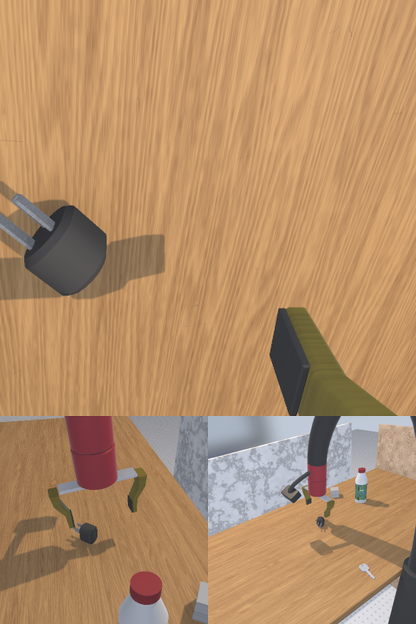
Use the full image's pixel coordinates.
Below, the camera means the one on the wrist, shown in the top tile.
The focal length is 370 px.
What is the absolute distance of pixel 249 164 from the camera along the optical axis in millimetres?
179

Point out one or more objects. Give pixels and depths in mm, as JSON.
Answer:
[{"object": "plug", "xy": [60, 246], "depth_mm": 137}]

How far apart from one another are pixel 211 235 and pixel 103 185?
2.38 inches

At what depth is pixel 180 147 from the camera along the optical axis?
16.8 cm

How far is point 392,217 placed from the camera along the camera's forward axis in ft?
0.688

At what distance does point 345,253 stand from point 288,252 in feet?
0.105

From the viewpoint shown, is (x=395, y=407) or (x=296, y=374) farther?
(x=395, y=407)

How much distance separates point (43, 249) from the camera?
13.6 centimetres

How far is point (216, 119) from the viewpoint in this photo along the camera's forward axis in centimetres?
16.6

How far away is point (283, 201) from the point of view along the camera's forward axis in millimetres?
192

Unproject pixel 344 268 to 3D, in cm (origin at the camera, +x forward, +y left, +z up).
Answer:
(21.8, -7.5, -3.3)

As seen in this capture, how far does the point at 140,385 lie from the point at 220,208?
0.129 metres

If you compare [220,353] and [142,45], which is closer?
[142,45]

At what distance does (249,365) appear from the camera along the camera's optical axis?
238mm

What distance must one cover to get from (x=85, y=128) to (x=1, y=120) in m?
0.035

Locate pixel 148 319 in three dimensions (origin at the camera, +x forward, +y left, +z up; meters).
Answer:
(0.207, 0.034, -0.063)

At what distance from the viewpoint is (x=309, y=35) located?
160 mm
